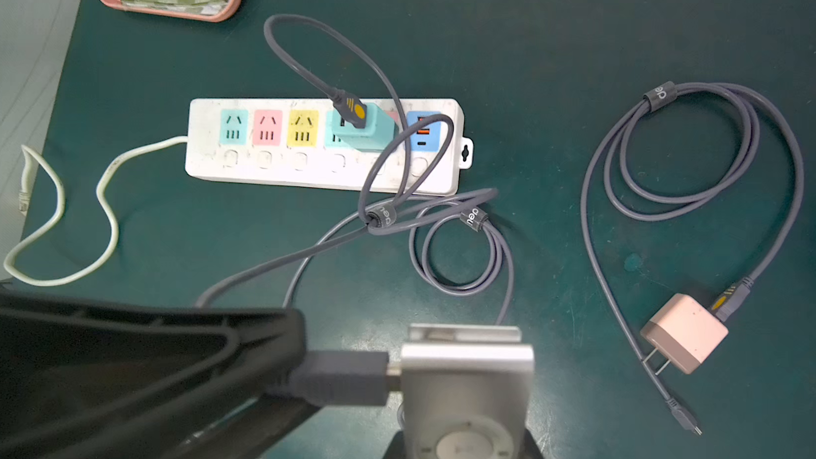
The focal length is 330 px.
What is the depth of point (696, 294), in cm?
28.0
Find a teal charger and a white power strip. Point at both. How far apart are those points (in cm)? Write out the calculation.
Teal charger: at (367, 139), depth ≈ 28.2 cm
White power strip: at (255, 141), depth ≈ 34.7 cm
Difference in the image plane ≈ 13.7 cm
Depth difference = 34.7 - 28.2 = 6.5 cm
Distance = √(difference in the image plane² + depth difference²) = √(13.7² + 6.5²) = 15.2 cm
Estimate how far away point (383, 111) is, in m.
0.282
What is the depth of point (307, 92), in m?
0.371
